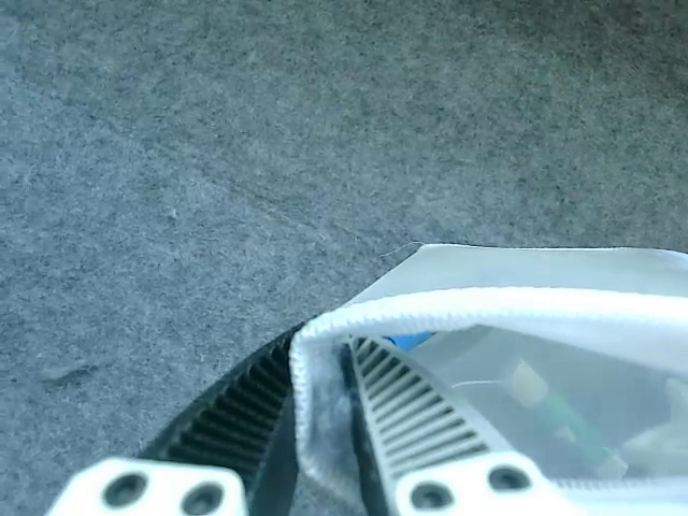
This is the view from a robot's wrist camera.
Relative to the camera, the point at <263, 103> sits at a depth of 12 in.
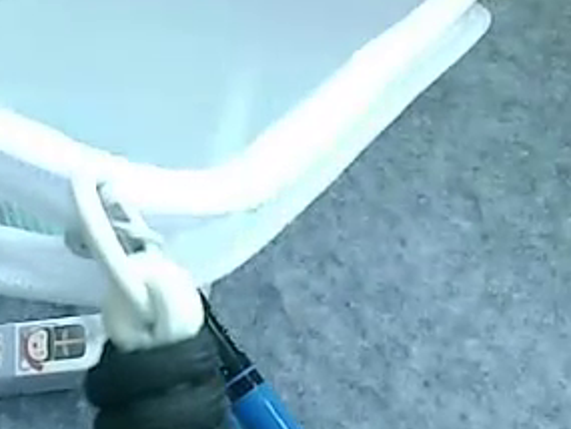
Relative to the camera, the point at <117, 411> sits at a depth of 4 in.
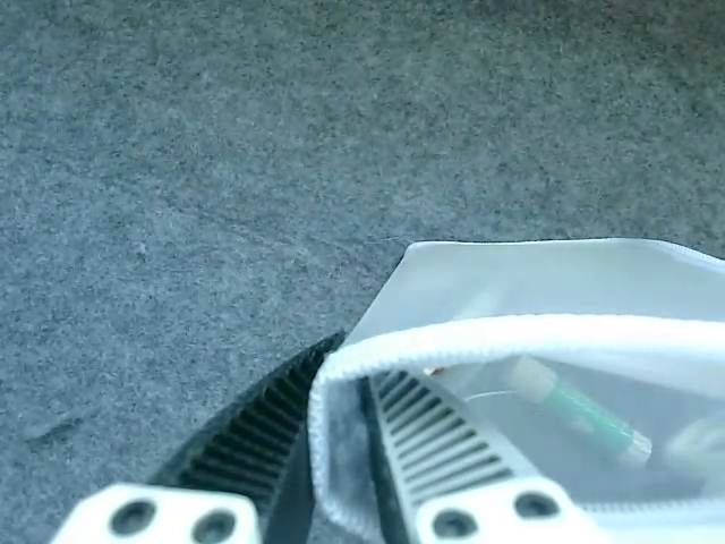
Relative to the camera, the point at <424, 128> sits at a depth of 11 in.
